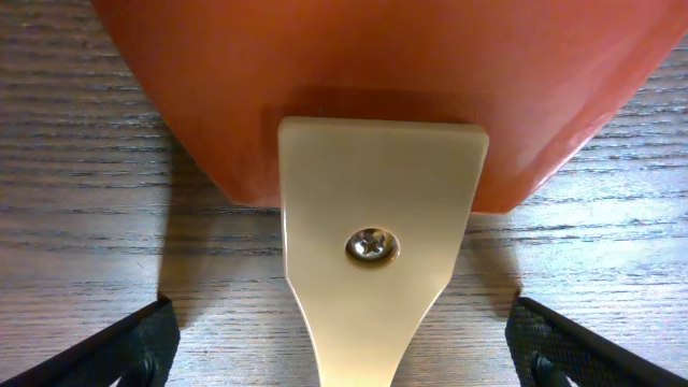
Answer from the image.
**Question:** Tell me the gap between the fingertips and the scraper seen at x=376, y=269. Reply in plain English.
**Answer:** About 0.03m straight-line.

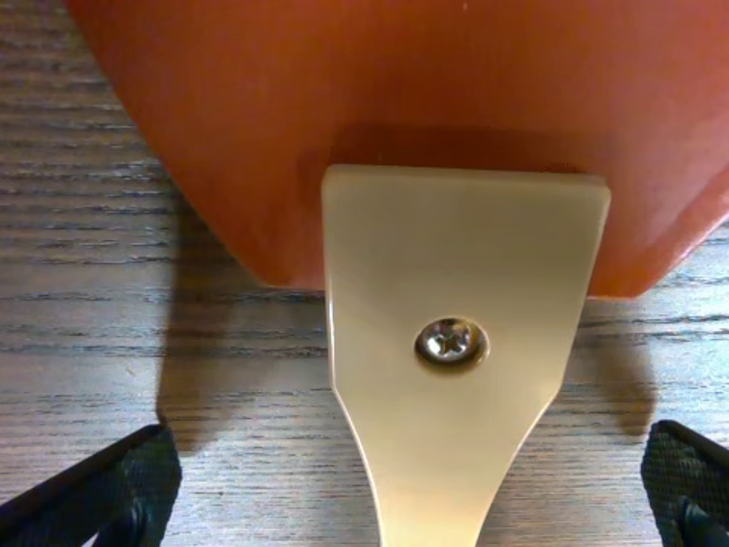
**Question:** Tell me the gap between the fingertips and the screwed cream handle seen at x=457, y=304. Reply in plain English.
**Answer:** About 0.04m straight-line.

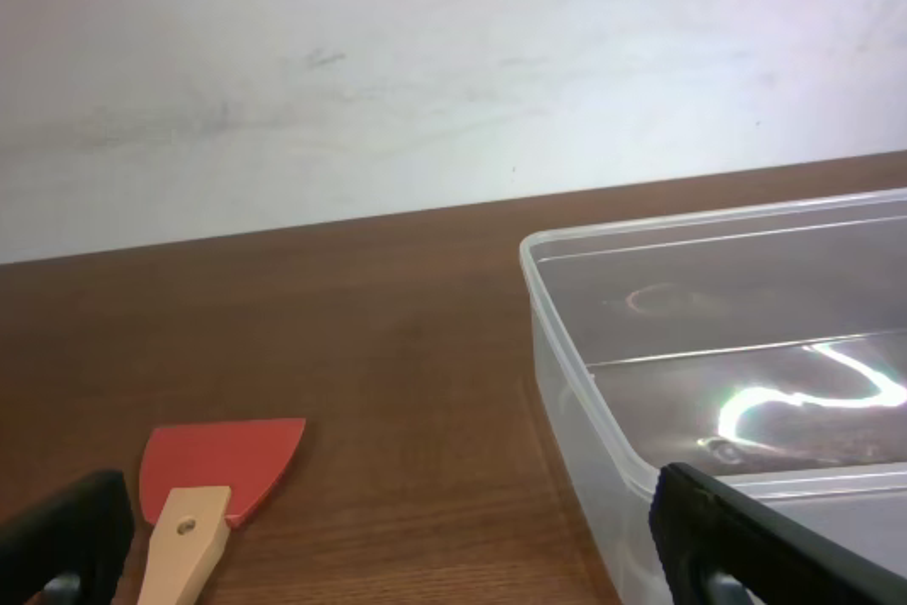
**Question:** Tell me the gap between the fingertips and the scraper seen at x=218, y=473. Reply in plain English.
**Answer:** About 0.24m straight-line.

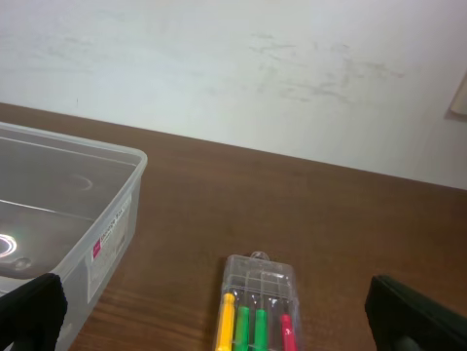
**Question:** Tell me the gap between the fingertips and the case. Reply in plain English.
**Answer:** About 0.23m straight-line.

